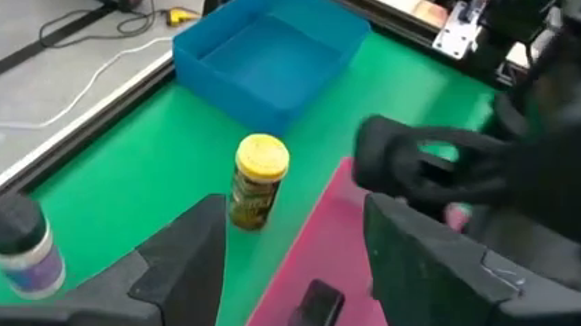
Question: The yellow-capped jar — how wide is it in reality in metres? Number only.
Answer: 0.045

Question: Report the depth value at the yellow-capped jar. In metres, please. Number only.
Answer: 0.423

